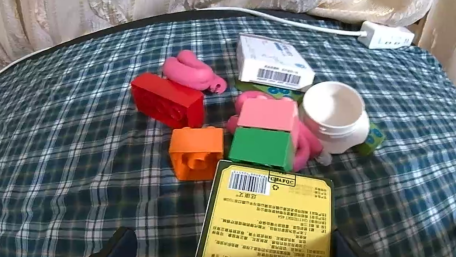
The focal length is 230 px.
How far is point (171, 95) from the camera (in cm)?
15.7
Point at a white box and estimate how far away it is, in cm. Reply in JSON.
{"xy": [273, 64], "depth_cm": 17.3}
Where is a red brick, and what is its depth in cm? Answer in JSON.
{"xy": [168, 100], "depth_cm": 15.5}
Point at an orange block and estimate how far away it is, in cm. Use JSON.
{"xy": [196, 152], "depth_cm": 12.9}
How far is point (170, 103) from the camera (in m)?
0.157
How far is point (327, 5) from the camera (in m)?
0.318
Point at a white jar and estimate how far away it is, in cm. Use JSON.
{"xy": [335, 117], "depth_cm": 15.5}
